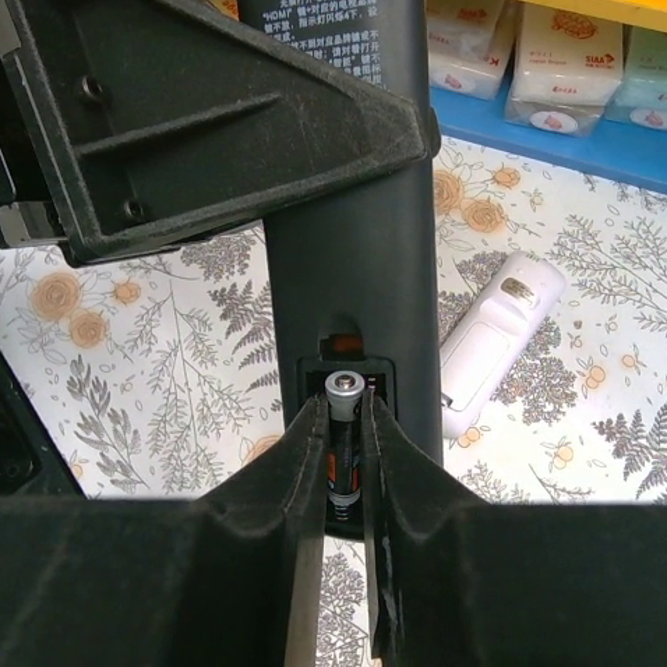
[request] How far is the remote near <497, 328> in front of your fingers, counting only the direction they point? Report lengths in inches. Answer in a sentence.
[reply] For the fingertips to be even with the remote near <497, 328>, the arm must advance 6.3 inches.
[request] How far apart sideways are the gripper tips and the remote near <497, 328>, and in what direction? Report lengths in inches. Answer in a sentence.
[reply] The sideways correction needed to align the end effector with the remote near <497, 328> is 3.9 inches right.
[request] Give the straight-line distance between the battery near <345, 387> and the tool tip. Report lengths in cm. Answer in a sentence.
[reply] The separation between the fingertips and the battery near <345, 387> measures 1.1 centimetres.
